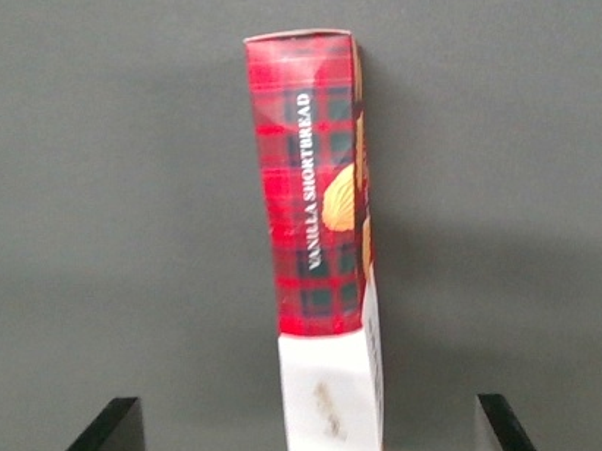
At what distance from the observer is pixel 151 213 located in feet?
1.102

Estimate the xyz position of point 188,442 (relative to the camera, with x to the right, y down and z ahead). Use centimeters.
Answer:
(-7.2, 14.0, 37.3)

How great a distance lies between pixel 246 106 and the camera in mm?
315

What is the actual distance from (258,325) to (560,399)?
19.1cm

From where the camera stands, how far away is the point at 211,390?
362 millimetres

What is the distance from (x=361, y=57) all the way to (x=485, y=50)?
6.7 cm

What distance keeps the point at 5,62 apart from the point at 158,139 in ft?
0.303

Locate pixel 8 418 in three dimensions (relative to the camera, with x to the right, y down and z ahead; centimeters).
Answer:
(-18.7, 12.4, 38.1)

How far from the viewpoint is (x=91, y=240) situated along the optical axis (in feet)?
1.129

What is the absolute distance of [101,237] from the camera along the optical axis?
0.343 meters

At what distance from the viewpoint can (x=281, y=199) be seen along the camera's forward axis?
0.228 meters

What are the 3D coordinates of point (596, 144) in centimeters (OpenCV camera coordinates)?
(16.3, -4.5, 30.0)

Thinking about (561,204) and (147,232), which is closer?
(561,204)

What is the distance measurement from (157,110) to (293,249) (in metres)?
0.138

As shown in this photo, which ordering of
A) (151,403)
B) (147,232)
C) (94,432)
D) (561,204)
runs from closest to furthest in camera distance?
(94,432) → (561,204) → (147,232) → (151,403)

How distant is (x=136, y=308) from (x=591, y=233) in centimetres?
27.1

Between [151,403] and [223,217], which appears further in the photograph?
[151,403]

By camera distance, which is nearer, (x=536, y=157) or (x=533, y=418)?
(x=536, y=157)

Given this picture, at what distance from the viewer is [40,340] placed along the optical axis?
1.195 ft

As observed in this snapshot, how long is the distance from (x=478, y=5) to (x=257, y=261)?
0.187 m

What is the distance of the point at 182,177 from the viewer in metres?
0.329

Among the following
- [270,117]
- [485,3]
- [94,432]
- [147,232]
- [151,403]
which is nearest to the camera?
[94,432]

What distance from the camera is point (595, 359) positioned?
13.06 inches
